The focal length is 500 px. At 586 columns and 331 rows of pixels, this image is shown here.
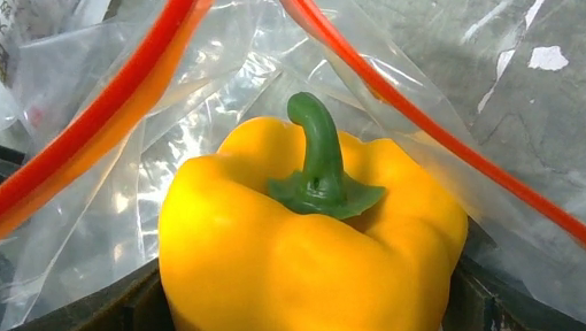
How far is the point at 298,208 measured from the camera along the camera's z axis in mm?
107

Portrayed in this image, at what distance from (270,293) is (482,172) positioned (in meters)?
0.07

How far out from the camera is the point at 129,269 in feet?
0.80

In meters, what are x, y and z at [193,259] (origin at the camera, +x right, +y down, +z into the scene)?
(-0.019, 0.018, 0.097)

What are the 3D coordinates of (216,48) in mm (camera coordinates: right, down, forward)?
(-27, -41, 183)

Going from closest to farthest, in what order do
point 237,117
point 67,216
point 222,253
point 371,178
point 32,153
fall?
point 222,253 → point 371,178 → point 237,117 → point 67,216 → point 32,153

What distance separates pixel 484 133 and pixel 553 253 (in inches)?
1.47

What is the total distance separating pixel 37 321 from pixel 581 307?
12.9 cm

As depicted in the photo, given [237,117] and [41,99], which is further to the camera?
[41,99]

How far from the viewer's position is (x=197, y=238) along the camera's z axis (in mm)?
97

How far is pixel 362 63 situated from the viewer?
147 mm

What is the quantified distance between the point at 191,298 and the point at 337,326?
0.03m

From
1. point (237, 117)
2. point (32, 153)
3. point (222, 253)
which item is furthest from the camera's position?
point (32, 153)

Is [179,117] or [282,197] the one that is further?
[179,117]

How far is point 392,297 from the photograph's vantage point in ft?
0.30

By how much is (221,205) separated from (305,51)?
8.0cm

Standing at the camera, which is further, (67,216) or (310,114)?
(67,216)

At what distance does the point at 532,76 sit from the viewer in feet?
0.41

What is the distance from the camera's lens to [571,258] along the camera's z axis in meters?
0.12

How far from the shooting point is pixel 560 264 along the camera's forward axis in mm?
127

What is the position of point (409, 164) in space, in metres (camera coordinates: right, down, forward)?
(0.028, 0.000, 0.118)

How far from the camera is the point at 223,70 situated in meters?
0.18

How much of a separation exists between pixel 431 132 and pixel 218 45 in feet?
0.28
